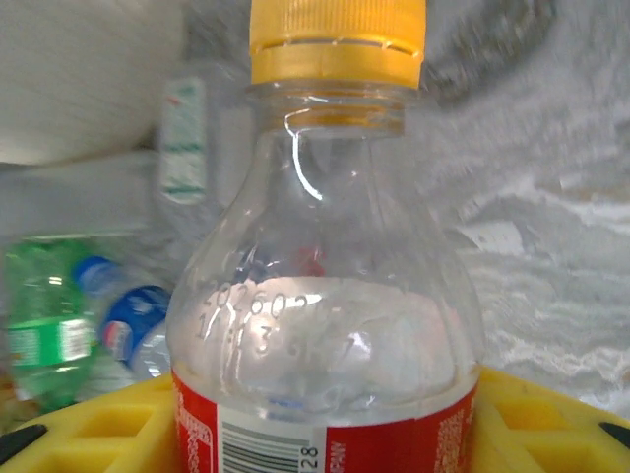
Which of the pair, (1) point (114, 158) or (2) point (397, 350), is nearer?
(2) point (397, 350)

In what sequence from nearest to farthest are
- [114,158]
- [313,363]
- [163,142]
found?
[313,363]
[163,142]
[114,158]

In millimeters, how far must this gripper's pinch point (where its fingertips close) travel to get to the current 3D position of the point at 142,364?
201

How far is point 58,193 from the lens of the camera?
0.347m

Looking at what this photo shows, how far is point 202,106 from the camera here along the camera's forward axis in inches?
9.17

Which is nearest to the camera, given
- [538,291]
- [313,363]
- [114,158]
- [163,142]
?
[313,363]

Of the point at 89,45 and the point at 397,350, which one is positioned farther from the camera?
the point at 89,45

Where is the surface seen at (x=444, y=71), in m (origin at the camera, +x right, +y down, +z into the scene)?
(0.080, -0.103, 0.239)

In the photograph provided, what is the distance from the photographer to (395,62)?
0.211ft

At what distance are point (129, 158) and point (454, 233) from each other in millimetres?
252

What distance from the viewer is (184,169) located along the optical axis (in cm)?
23.6

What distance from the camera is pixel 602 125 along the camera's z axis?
20.8 cm

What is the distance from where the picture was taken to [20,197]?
372mm

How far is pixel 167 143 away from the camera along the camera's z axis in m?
0.241

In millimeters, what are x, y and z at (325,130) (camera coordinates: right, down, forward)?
(2, -19, 68)

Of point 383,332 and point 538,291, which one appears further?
point 538,291

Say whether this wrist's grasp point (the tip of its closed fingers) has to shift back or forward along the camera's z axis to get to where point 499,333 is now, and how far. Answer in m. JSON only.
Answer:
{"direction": "forward", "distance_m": 0.133}

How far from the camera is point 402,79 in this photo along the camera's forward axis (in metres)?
0.066

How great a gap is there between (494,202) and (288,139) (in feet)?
0.634

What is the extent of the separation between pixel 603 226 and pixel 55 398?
0.411m

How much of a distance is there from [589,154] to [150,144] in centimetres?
30.4

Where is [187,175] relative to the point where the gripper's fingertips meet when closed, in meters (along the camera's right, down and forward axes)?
(-0.080, -0.073, 0.143)

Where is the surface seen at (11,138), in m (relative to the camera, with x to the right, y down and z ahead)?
(-0.177, -0.057, 0.221)

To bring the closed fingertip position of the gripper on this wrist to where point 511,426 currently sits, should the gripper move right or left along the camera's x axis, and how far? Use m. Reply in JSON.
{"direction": "right", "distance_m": 0.035}

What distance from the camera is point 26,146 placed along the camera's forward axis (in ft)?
0.762

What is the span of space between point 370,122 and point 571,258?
0.656 ft

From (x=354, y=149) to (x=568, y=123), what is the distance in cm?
20.4
